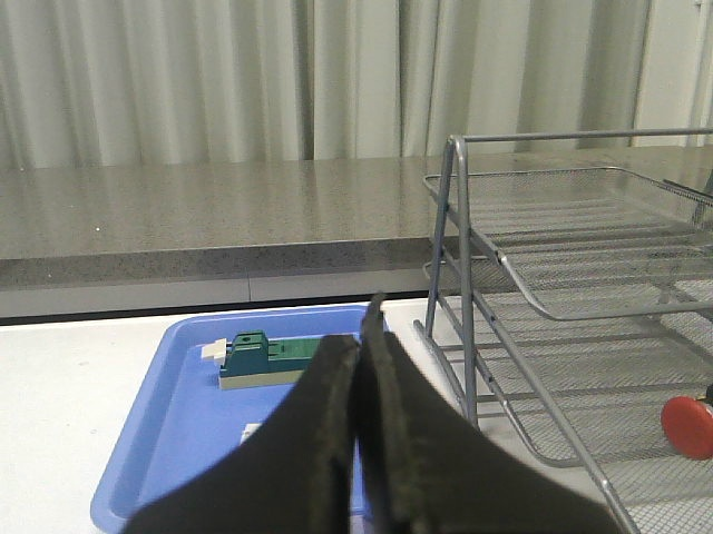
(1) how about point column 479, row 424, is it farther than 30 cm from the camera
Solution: Yes
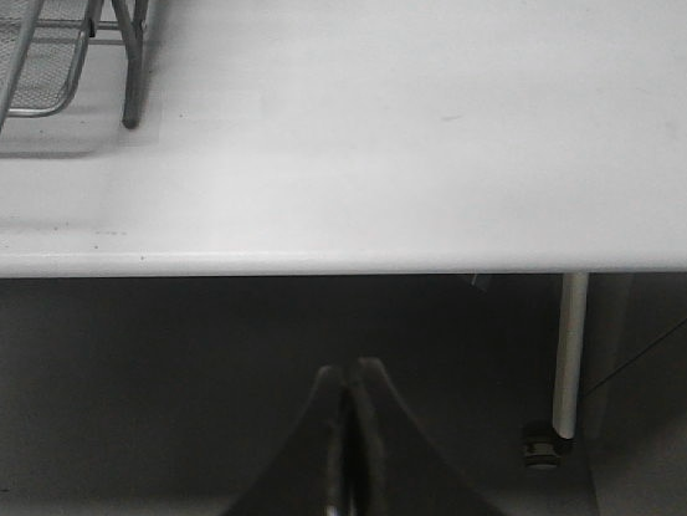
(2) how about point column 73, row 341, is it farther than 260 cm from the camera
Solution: No
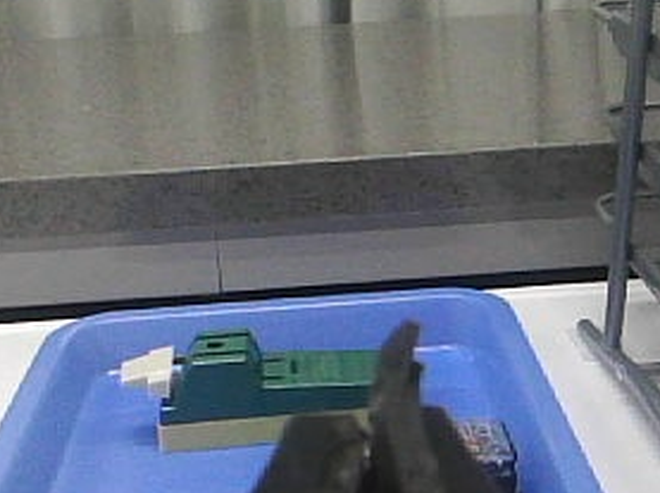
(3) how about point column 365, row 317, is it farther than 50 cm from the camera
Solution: Yes
